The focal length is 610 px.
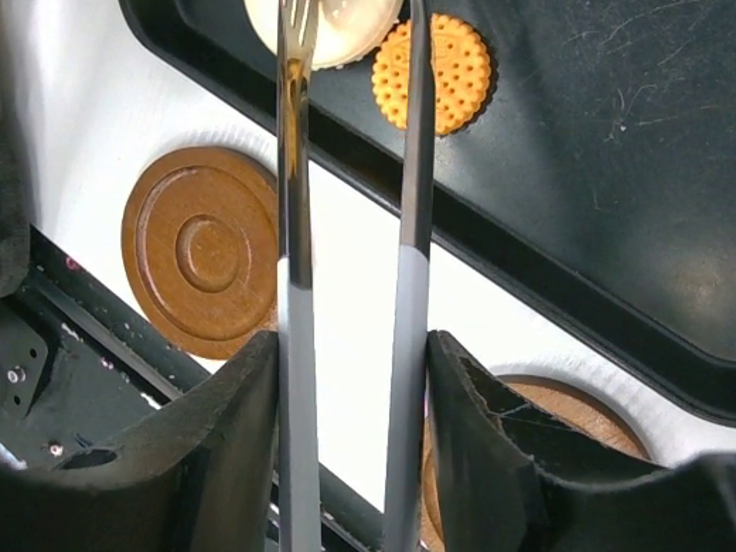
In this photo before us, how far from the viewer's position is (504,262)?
0.241 meters

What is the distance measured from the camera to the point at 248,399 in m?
0.099

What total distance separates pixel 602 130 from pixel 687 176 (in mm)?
35

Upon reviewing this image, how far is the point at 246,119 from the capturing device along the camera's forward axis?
0.969 feet

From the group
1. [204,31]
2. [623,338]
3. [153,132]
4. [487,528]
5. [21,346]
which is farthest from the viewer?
[21,346]

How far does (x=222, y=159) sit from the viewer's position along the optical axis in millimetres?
293

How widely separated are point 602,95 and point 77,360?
12.81 inches

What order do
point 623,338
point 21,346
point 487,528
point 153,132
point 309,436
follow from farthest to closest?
point 21,346 > point 153,132 > point 623,338 > point 309,436 > point 487,528

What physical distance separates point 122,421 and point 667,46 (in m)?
0.340

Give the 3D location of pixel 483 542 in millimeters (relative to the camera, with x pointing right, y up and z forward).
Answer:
(14, -33, 76)

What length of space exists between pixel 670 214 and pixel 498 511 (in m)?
0.197

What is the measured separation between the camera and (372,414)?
0.982ft

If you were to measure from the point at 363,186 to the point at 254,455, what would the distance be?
16.7 cm

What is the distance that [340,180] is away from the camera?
25.7 centimetres

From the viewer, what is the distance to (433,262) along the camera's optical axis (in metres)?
0.271

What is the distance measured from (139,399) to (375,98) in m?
0.224

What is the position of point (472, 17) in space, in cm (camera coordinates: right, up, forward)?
(4.2, 10.3, 24.4)

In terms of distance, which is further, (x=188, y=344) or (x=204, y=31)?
(x=188, y=344)

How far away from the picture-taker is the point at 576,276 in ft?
0.812

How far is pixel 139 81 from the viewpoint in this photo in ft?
1.035

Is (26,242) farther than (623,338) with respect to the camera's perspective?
Yes

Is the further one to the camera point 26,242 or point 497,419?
point 26,242

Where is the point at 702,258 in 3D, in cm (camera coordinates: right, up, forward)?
(12.5, 0.7, 22.9)
